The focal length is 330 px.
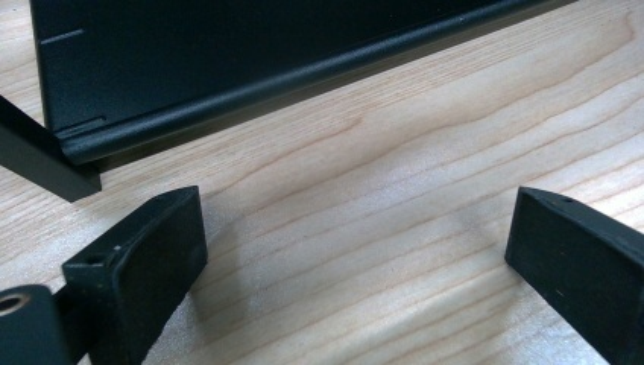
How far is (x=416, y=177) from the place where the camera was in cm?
12.8

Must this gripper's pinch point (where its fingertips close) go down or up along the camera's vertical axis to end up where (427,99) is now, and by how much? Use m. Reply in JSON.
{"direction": "up", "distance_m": 0.044}

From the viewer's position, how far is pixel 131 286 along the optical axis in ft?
0.197

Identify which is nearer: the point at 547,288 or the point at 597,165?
the point at 547,288

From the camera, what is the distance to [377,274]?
4.39 inches

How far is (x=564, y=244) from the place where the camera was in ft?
0.241

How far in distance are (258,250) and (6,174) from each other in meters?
0.107

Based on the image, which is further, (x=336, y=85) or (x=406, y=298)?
(x=336, y=85)

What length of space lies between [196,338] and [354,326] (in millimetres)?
47

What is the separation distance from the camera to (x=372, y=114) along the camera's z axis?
142 mm

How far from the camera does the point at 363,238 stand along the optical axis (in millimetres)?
117

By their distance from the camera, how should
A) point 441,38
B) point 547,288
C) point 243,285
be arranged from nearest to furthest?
point 547,288 → point 243,285 → point 441,38

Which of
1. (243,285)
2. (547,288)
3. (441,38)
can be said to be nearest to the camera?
(547,288)

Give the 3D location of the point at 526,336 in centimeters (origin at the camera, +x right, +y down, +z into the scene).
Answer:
(6.3, 4.8, 10.2)

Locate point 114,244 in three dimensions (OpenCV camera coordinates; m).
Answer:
(-0.039, 0.011, 0.061)

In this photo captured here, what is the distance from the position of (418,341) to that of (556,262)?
4.8 cm

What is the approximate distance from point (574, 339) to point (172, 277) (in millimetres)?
107

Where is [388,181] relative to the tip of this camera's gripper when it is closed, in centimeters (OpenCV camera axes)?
(1.6, -0.8, 1.4)

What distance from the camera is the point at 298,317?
0.346ft

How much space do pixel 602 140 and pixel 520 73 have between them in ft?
0.146

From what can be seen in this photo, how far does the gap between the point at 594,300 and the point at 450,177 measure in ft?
0.218

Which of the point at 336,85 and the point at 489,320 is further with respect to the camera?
the point at 336,85

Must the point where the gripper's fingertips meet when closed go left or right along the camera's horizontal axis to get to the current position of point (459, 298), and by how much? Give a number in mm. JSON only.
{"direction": "right", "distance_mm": 36}

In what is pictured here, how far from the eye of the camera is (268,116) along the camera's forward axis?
14.2 cm

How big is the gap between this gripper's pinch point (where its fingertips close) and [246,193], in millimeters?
40

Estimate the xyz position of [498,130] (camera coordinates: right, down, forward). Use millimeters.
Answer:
(74, -22, 138)

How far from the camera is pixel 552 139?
0.136 metres
